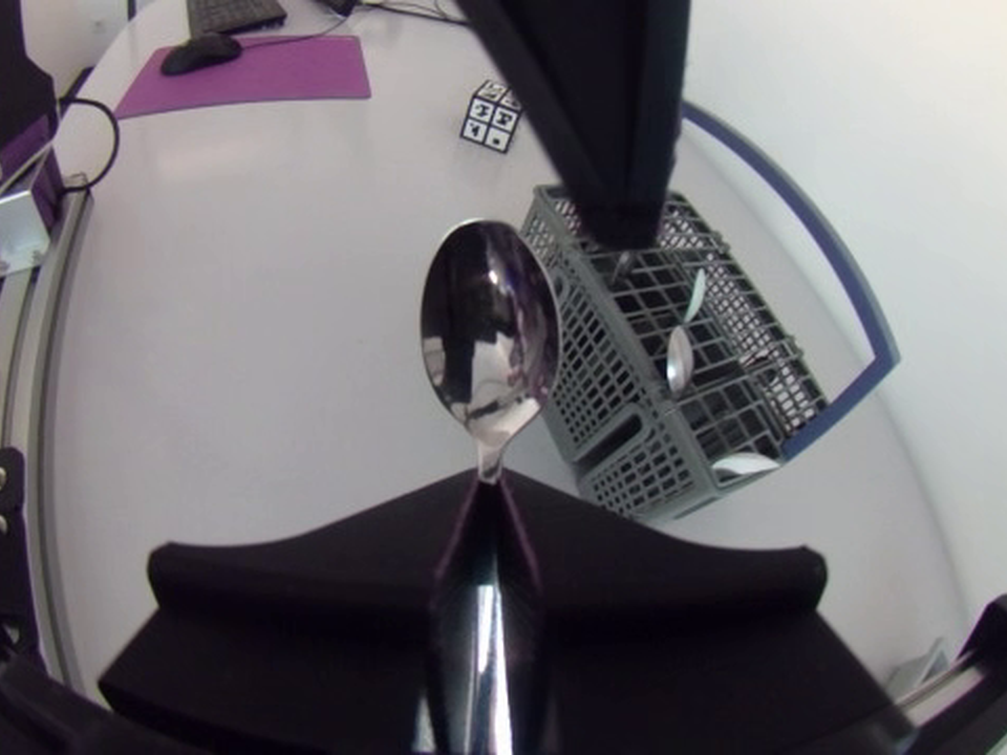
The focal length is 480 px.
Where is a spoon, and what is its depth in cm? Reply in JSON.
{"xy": [487, 303], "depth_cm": 8.8}
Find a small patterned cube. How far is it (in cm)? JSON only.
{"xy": [494, 108], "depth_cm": 48.5}
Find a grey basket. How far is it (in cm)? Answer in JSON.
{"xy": [643, 439], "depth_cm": 24.9}
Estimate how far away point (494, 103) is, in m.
0.481
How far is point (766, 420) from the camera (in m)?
0.241
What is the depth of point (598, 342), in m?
0.266
